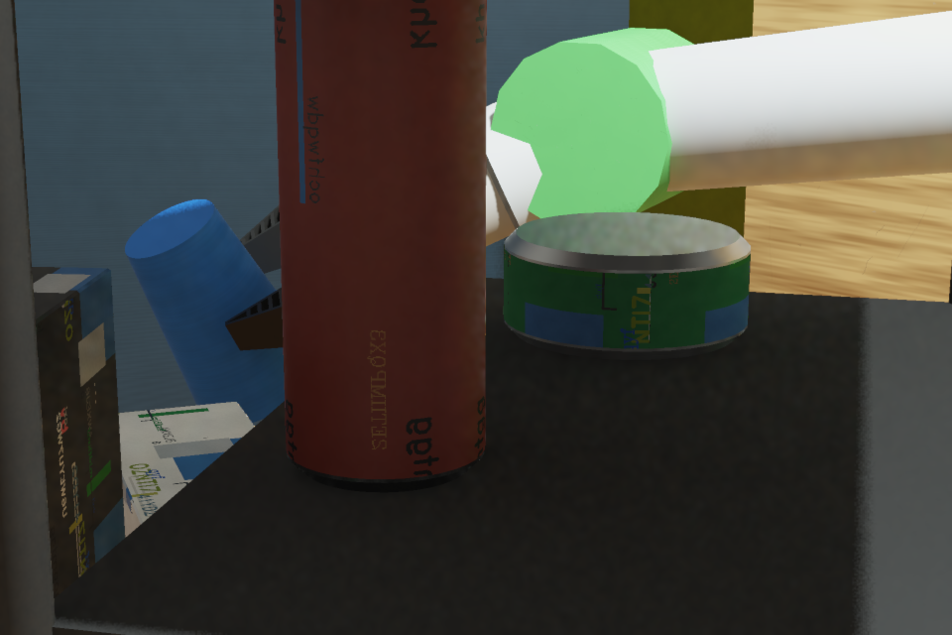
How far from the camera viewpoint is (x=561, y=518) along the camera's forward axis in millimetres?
403

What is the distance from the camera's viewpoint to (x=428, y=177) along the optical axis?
40.0cm

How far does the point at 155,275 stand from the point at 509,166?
198mm

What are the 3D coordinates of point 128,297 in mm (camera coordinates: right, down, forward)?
(-592, -35, 2811)

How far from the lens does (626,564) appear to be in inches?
14.79

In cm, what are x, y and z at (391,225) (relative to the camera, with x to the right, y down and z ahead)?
(-2.1, -2.2, 40.0)

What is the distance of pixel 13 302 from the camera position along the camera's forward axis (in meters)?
0.322

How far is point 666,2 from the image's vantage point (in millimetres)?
2628

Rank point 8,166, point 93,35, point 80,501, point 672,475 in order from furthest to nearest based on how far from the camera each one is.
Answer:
point 93,35 → point 80,501 → point 672,475 → point 8,166

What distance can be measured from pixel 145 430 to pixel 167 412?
0.086ft

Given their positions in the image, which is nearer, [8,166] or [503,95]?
[8,166]

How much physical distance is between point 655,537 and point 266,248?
1.955ft

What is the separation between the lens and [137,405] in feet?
9.376

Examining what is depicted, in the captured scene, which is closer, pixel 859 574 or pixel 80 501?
pixel 859 574

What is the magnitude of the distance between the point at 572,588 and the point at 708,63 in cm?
52.0

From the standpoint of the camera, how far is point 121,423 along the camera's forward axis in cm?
72.5

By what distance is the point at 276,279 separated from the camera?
110.24 inches
